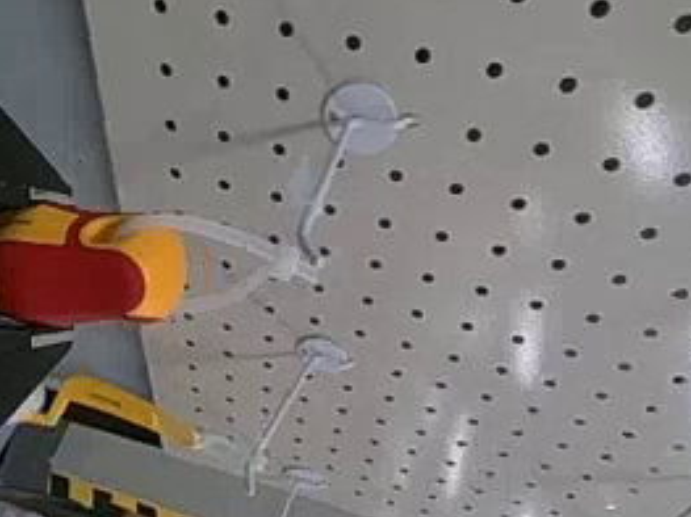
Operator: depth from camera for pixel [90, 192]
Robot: approx. 0.369 metres
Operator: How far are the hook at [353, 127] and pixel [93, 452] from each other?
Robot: approx. 2.267 metres
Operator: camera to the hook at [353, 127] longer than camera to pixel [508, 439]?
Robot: no
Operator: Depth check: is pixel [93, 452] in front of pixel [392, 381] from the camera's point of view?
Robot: no
